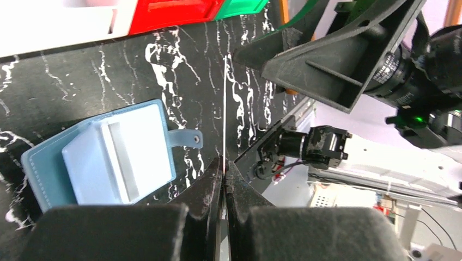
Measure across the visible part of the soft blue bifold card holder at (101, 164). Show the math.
Real span ≈ 16.0 cm
Opposite edges: (31, 186), (200, 132)
Span in pixels = sqrt((200 - 31)^2 + (186 - 132)^2) = 177 px
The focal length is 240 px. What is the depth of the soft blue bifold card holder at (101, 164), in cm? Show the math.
Depth = focal length * real span / span in pixels = 240 * 16.0 / 177 = 21.7 cm
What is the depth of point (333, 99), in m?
0.19
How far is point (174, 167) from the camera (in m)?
0.30
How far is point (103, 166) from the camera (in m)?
0.20
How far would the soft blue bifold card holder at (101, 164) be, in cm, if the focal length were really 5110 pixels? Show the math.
Depth = focal length * real span / span in pixels = 5110 * 16.0 / 177 = 461.9 cm
